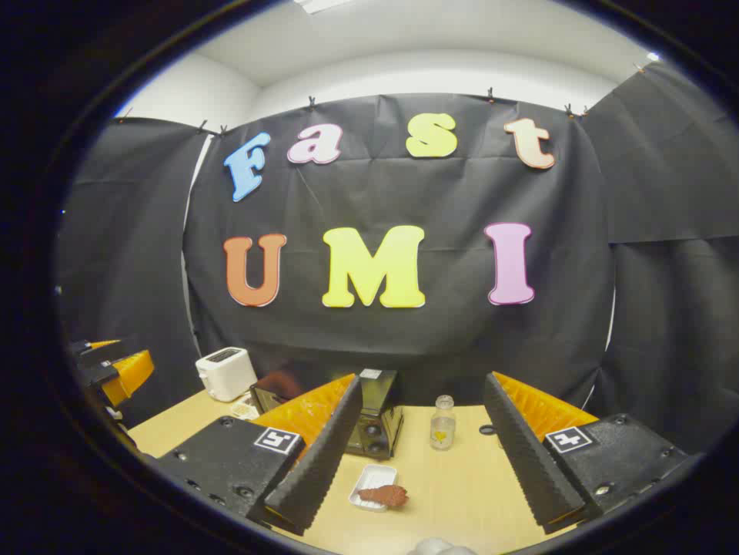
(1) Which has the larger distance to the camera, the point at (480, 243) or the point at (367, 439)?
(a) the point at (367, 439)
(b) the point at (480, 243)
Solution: b
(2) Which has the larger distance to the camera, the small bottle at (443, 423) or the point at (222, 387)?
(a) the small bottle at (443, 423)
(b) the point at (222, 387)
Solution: b
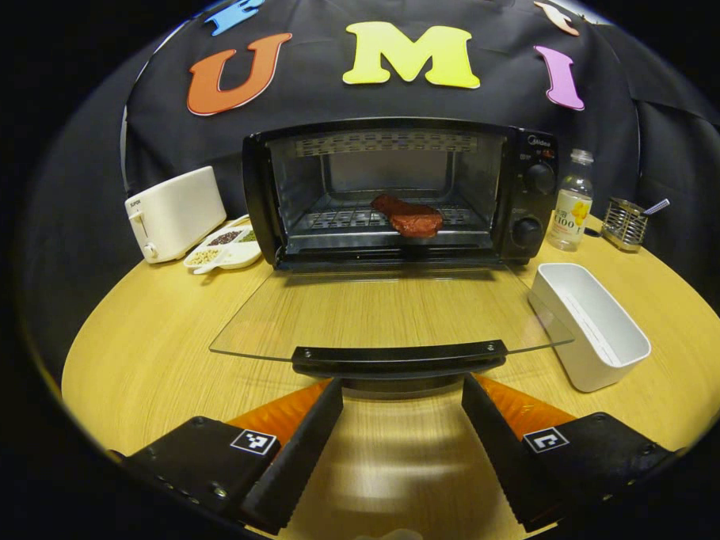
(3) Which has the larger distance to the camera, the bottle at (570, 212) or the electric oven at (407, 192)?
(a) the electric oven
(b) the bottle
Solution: a
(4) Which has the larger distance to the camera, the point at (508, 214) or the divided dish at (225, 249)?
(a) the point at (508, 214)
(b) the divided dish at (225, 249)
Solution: b
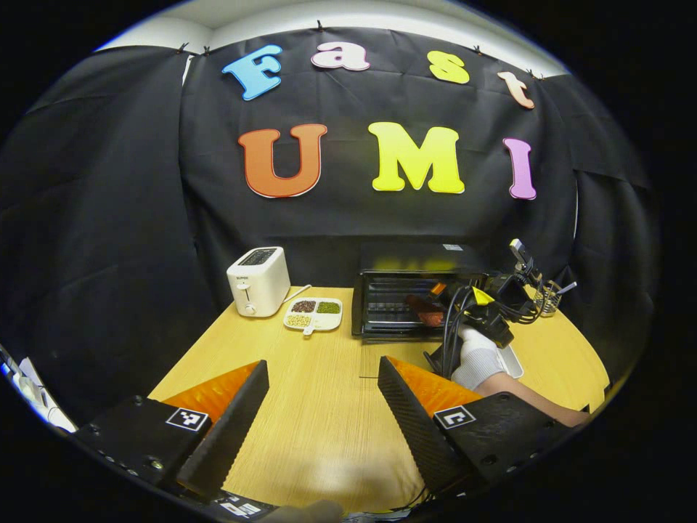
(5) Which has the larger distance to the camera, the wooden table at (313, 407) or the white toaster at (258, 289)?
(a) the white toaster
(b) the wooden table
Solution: a
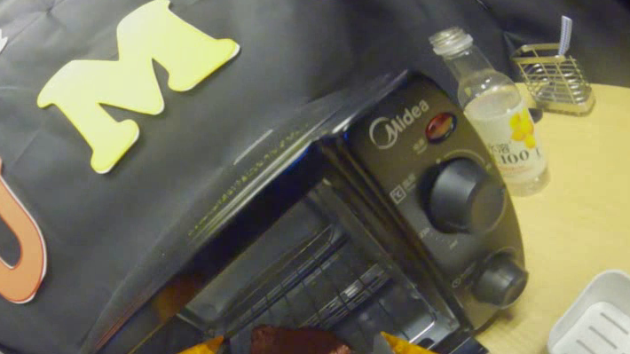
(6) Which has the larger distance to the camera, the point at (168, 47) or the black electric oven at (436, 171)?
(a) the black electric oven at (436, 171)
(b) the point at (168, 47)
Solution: b
